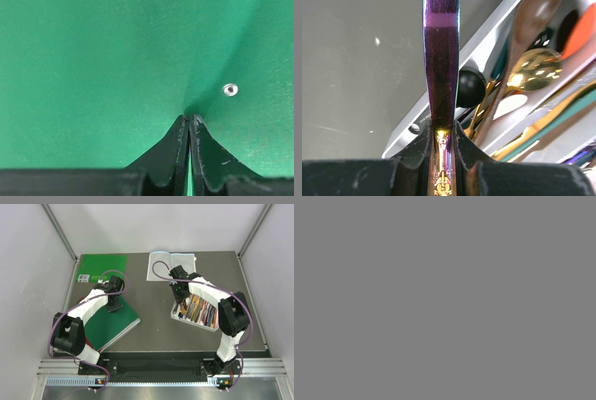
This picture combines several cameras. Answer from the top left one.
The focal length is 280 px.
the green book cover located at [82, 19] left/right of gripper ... left
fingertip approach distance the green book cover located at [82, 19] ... 31 mm
